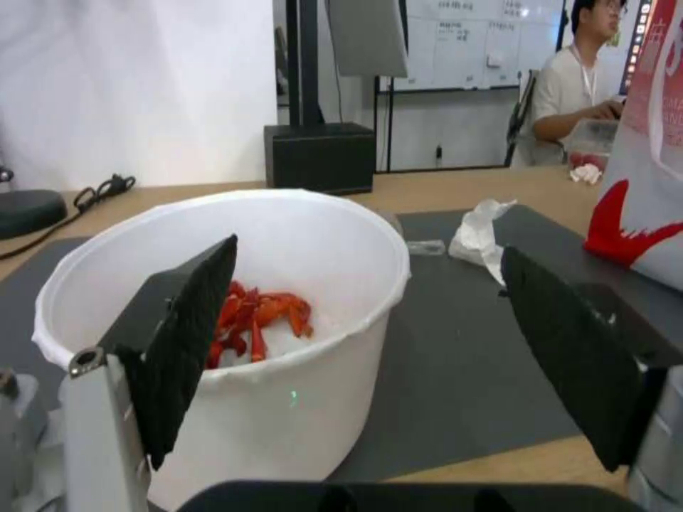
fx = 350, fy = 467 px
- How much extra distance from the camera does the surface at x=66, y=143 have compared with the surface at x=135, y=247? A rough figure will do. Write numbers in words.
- Thirty-nine centimetres
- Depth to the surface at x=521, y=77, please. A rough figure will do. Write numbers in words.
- Two hundred twelve centimetres
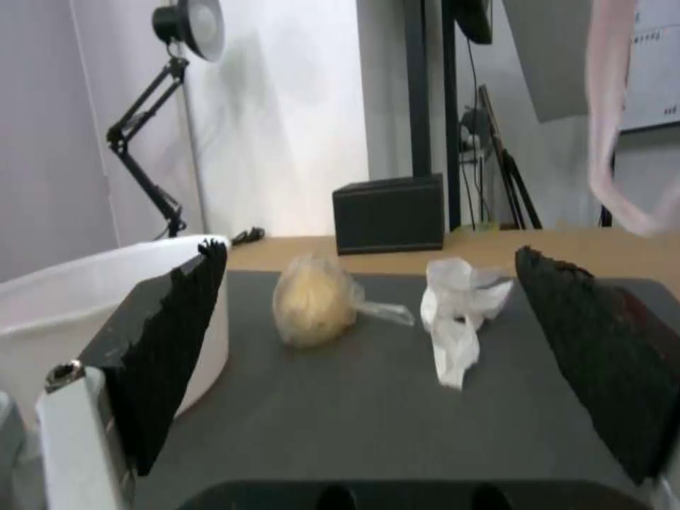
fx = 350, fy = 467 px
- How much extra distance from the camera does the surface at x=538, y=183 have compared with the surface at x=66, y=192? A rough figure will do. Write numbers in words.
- One hundred forty-three centimetres
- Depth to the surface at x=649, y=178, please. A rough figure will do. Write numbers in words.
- Two hundred eighteen centimetres
